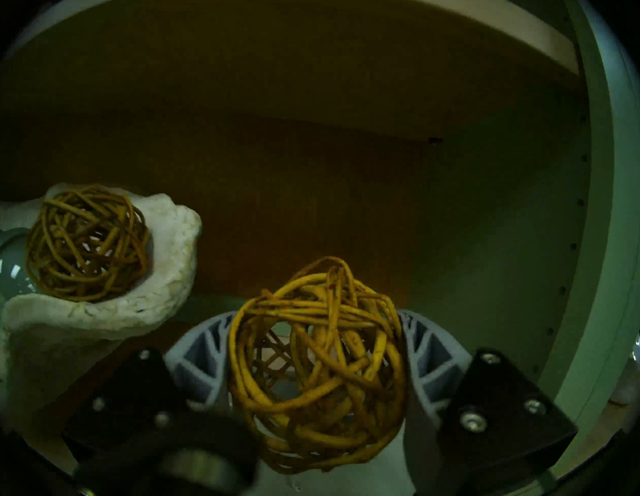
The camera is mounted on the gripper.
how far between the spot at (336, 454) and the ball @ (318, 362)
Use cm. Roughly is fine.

Looks like 3 centimetres.

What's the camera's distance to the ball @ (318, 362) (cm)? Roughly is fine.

That's 8 centimetres.

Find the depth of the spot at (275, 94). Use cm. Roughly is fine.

It's about 26 centimetres away.

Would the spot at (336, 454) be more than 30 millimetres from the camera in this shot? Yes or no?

Yes

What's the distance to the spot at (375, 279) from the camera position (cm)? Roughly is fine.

The depth is 41 centimetres.

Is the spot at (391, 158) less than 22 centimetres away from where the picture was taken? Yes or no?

No

